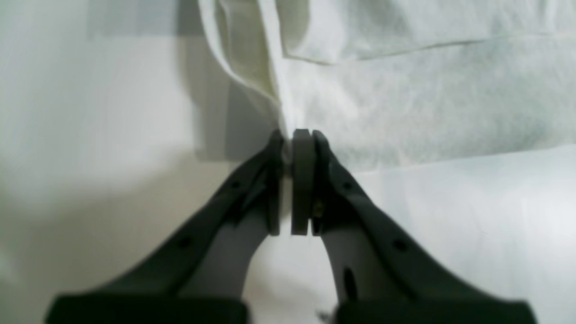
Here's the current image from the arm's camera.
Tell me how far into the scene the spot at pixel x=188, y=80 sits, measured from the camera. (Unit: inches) ~5.0 inches
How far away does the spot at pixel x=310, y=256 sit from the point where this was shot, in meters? ~0.129 meters
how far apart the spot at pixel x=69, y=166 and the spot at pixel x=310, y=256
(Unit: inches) ~5.2 inches
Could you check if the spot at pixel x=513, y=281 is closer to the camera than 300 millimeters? yes
